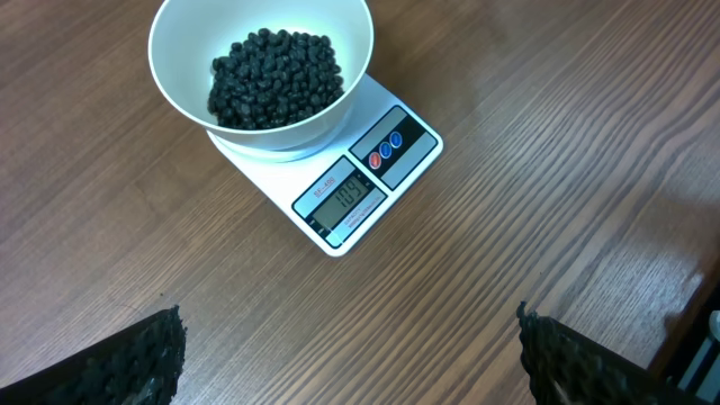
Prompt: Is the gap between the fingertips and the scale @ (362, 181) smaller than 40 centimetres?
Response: yep

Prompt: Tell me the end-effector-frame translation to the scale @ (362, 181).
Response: 0.1 centimetres to the right, 5.4 centimetres down and 23.2 centimetres forward

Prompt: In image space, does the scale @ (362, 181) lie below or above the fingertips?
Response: above

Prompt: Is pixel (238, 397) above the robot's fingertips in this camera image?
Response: nope

